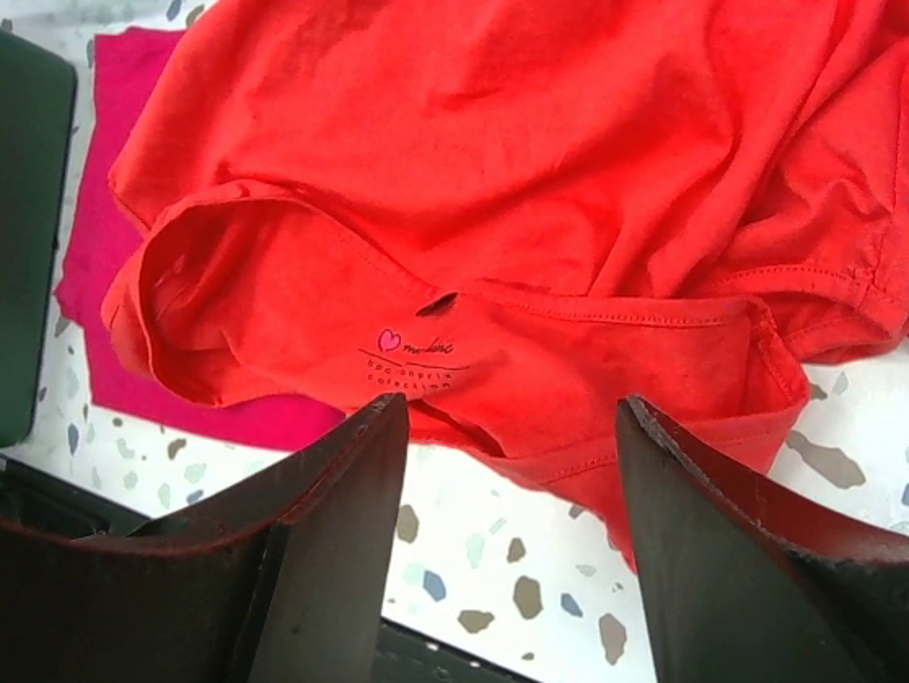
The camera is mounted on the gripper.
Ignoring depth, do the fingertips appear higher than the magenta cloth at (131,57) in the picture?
No.

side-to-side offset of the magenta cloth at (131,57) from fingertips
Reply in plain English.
The lateral move that lines the hand up with the magenta cloth at (131,57) is 23.8 centimetres left.

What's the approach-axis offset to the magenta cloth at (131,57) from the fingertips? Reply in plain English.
The magenta cloth at (131,57) lies ahead of the gripper tips, along the gripper axis, by 30.2 centimetres.

